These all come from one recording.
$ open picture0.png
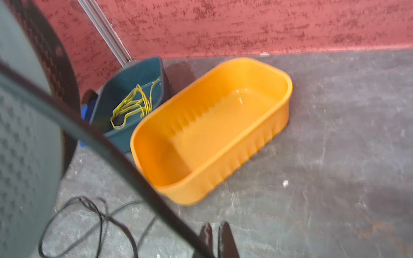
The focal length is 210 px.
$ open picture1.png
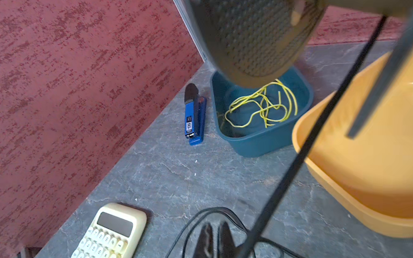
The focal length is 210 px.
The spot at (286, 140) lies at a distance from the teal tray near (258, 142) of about 4.8 cm.
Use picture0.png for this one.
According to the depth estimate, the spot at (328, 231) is 21.9 cm from the camera.
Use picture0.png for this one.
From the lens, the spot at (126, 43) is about 77.2 cm away.
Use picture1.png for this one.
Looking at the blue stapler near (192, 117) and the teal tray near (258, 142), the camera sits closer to the teal tray.
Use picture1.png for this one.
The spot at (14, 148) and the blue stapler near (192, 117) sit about 38.9 cm from each other.
